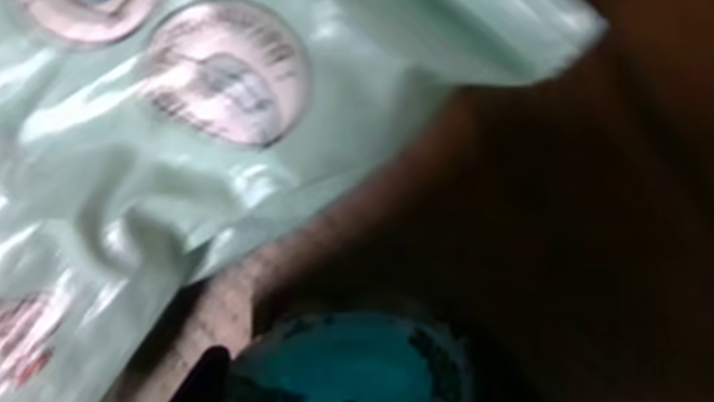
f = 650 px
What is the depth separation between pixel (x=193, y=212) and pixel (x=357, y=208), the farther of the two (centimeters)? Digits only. 3.1
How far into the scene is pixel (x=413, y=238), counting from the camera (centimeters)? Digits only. 9.4
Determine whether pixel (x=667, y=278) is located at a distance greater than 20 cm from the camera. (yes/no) no
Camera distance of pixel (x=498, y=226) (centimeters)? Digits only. 9.1
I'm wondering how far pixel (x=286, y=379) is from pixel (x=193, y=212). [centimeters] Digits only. 2.8
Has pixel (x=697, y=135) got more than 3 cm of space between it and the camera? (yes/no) yes
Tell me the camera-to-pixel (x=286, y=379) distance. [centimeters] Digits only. 8.0
